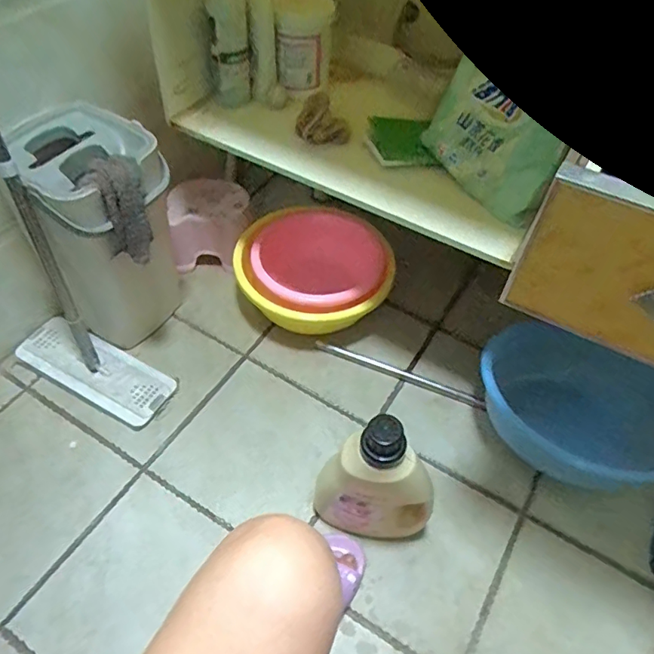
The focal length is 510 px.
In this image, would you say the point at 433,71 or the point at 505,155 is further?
the point at 433,71

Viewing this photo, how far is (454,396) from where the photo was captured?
102.7 cm

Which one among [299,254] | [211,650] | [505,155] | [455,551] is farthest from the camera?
[299,254]

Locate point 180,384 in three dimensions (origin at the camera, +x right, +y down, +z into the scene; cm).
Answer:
(-28.9, 11.5, 99.1)

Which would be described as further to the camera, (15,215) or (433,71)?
(433,71)

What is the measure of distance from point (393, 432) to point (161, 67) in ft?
2.273

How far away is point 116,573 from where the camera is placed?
76.1cm

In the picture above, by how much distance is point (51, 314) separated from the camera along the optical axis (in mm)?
1104

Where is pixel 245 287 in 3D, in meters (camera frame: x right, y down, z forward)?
(-0.172, -0.081, 1.074)

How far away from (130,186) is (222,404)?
429 millimetres

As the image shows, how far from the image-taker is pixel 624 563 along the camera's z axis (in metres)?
0.858

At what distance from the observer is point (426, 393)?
1.032 meters

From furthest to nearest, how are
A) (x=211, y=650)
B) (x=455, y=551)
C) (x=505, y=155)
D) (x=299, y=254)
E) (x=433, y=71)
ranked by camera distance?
(x=299, y=254) → (x=433, y=71) → (x=455, y=551) → (x=505, y=155) → (x=211, y=650)

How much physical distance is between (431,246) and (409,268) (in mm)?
65

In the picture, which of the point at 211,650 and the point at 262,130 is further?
the point at 262,130

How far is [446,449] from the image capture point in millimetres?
953

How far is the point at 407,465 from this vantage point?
67.0 centimetres

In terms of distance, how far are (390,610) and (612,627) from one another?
1.149 ft

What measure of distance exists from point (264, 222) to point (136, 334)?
365mm

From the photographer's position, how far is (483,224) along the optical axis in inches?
40.49

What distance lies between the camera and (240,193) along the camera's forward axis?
45.71 inches

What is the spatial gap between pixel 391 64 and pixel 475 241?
1.290ft

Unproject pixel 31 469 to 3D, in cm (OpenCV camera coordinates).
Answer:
(-52.5, 25.4, 87.2)
